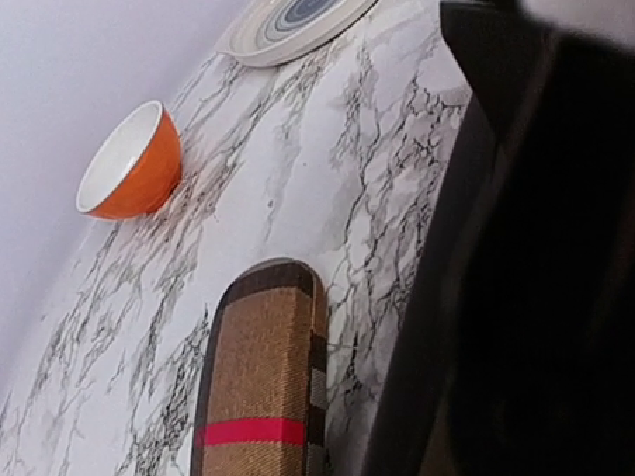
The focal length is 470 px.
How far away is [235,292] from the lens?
0.749ft

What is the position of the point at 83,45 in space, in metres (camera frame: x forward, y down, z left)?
(0.480, -0.225, 0.274)

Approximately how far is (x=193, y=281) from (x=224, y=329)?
0.111 m

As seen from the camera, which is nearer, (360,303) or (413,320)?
(413,320)

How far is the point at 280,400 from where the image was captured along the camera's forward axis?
179mm

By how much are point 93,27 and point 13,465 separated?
1.575 feet

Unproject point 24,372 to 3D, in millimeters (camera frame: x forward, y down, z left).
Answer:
(439, 140, 323)

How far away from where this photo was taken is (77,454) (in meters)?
0.306

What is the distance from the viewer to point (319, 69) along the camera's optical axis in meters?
0.367

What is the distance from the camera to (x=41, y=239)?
49.0 centimetres

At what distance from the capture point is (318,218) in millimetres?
273

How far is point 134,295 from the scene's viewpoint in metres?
0.360

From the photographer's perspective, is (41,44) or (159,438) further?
(41,44)

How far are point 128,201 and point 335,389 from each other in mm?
250

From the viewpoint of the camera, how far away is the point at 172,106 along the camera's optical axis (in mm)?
536

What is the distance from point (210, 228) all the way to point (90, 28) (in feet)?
1.103

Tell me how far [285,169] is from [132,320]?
0.535 ft

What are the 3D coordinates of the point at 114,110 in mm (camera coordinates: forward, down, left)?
(522, -154, 243)

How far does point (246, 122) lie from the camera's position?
391mm

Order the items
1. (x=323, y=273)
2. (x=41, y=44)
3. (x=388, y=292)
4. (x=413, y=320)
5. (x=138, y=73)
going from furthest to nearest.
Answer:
(x=138, y=73) > (x=41, y=44) > (x=323, y=273) > (x=388, y=292) > (x=413, y=320)

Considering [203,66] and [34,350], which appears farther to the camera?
[203,66]

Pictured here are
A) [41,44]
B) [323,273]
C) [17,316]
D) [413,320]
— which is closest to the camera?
[413,320]

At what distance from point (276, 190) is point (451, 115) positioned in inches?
4.86
